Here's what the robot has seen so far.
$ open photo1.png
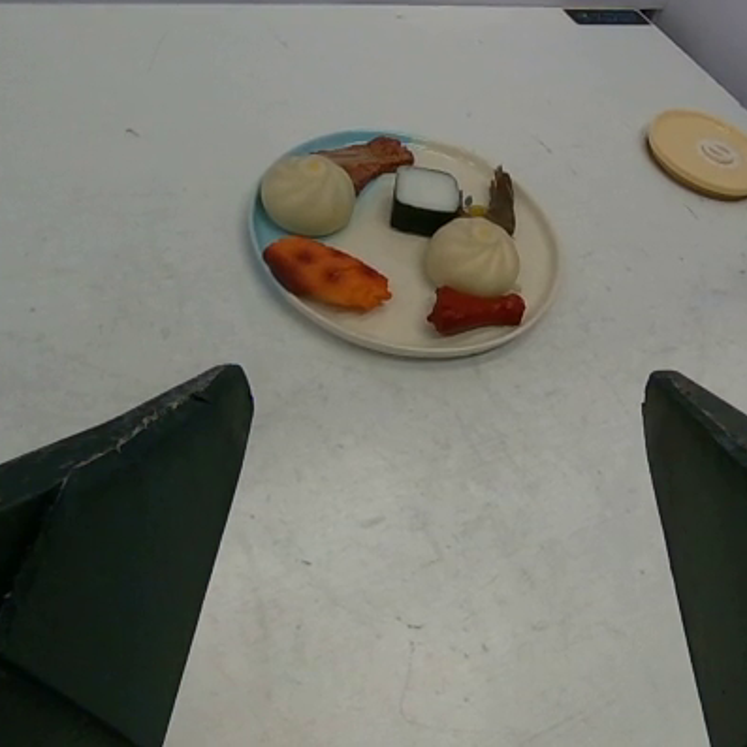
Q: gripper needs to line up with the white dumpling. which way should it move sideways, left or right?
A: Left.
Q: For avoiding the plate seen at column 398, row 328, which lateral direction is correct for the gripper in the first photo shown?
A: Right.
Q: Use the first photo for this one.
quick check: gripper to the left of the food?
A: Nope.
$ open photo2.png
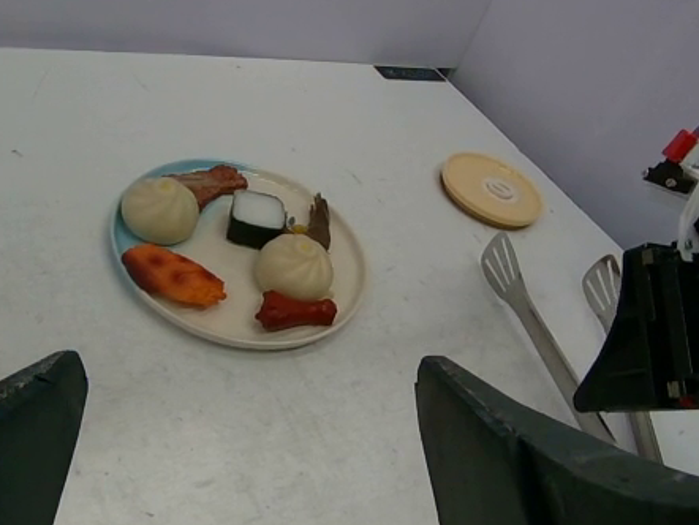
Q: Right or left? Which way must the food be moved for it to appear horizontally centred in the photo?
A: Right.
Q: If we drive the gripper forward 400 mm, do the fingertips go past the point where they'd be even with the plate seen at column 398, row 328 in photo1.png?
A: Yep.
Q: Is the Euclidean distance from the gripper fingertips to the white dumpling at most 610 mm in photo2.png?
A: Yep.
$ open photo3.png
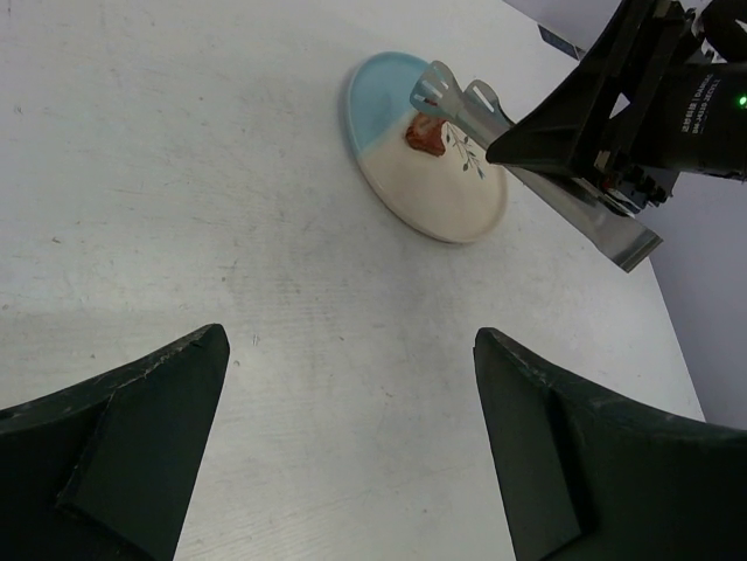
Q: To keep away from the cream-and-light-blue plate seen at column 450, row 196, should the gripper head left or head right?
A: Left.
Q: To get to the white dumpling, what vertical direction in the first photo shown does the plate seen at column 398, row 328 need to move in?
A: Up.
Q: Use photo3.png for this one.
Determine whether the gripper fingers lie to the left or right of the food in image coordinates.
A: Left.
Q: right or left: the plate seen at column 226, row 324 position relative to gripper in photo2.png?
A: Left.
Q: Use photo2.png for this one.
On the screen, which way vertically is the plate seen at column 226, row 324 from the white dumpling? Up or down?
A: Down.
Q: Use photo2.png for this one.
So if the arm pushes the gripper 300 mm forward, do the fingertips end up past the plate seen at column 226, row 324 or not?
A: Yep.
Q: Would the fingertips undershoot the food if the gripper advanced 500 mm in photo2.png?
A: Nope.
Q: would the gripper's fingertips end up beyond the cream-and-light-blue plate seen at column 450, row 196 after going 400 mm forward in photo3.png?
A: Yep.
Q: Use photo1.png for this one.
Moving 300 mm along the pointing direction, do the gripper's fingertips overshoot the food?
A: Yep.
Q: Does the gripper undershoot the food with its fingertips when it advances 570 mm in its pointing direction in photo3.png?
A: Nope.
